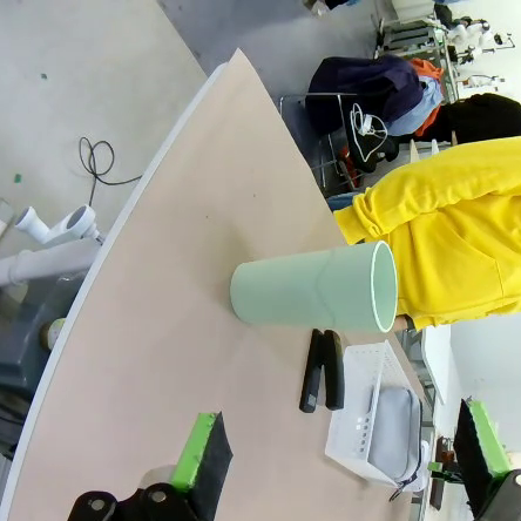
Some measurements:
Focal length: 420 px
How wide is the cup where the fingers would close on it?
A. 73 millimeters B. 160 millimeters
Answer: A.
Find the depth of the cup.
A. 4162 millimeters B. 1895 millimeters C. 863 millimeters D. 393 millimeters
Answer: D.
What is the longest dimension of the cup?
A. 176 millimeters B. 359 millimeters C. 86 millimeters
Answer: A.
